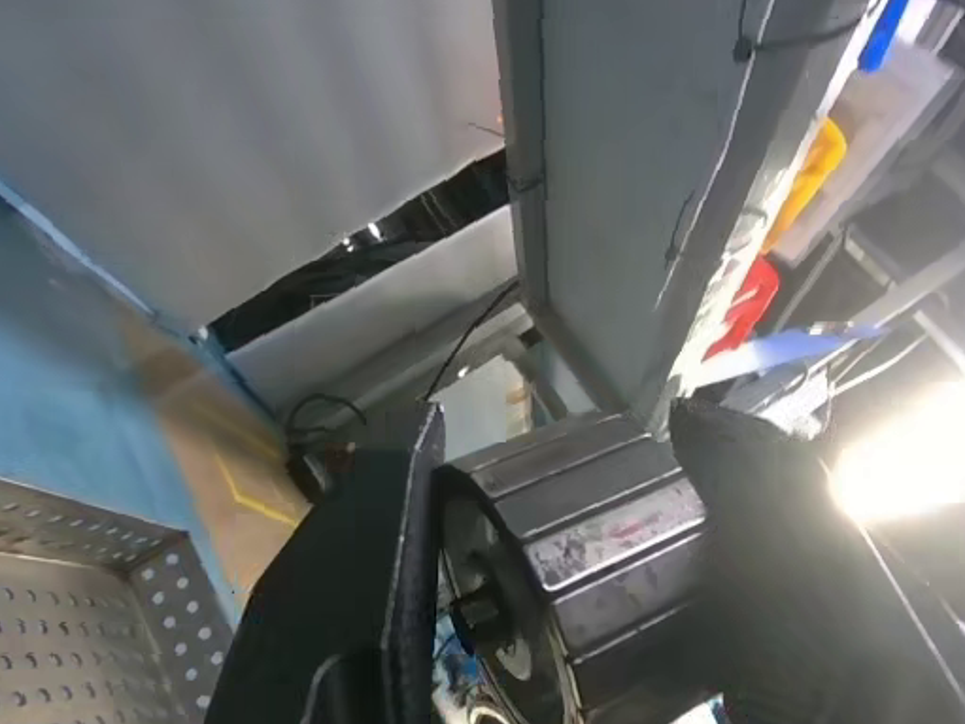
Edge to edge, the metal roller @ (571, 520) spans 3.5 centimeters.
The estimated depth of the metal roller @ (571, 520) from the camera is 8.4 centimeters.
